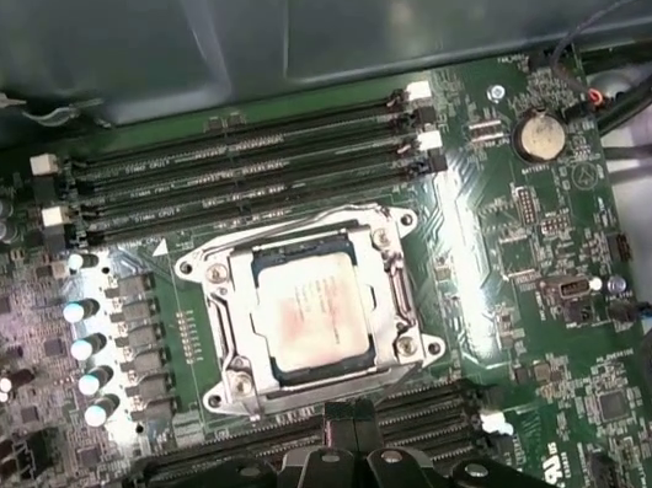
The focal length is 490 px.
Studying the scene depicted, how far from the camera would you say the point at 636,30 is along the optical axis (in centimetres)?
22.3

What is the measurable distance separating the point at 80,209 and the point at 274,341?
92 mm

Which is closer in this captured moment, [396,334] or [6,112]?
[6,112]

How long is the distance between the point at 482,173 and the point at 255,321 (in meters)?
0.12

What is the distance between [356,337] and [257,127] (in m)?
0.10

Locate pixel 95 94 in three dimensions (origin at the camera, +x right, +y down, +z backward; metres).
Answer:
(-0.083, -0.054, -0.173)

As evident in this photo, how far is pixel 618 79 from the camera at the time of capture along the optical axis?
235mm

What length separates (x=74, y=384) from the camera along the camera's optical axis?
196 mm

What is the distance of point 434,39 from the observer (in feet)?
0.61

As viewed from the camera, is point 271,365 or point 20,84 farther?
point 271,365

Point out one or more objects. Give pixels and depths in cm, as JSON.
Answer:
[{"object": "cpu cover", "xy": [389, 252], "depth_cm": 20.4}, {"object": "green motherboard", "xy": [509, 239], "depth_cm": 21.4}]

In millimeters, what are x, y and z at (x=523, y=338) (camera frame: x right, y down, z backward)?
(86, 41, -214)

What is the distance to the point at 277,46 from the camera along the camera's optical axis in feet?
0.53

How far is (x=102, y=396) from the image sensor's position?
19.7 centimetres

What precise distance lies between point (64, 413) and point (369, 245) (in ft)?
0.46

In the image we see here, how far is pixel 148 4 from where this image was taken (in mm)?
122

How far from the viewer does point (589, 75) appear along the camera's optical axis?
23.5 cm

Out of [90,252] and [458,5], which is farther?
[90,252]
